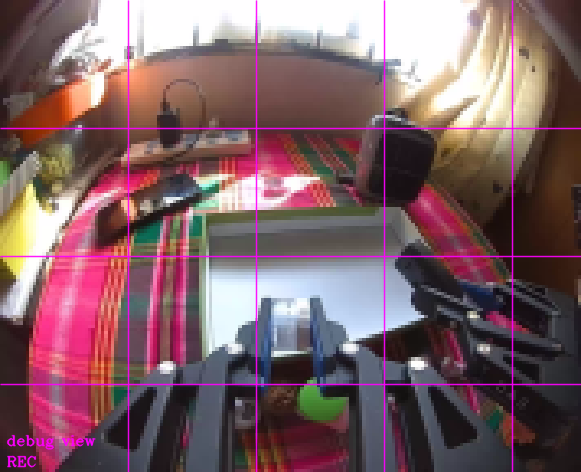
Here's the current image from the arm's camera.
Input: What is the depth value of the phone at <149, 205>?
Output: The phone at <149, 205> sits about 24.9 cm away.
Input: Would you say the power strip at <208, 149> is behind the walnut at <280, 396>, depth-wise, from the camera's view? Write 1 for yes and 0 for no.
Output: 1
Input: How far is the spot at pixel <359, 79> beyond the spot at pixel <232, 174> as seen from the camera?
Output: I'd say 8.5 cm.
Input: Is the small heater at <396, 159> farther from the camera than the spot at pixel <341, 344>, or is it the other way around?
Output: My answer is the small heater at <396, 159>.
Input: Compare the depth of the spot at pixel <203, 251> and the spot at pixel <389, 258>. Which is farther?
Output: The spot at pixel <389, 258> is more distant.
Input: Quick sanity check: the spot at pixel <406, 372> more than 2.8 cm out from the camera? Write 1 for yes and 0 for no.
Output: 1
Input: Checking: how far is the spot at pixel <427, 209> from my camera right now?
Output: I'd say 34.6 cm.
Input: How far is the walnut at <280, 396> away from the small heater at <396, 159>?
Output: Roughly 30.7 cm in a straight line.
